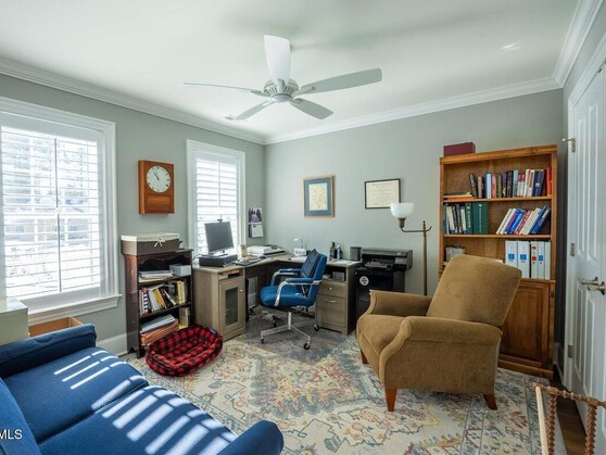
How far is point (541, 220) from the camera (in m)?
2.623
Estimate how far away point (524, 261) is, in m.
2.650
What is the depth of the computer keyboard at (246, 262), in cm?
375.5
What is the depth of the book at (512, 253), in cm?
270.5
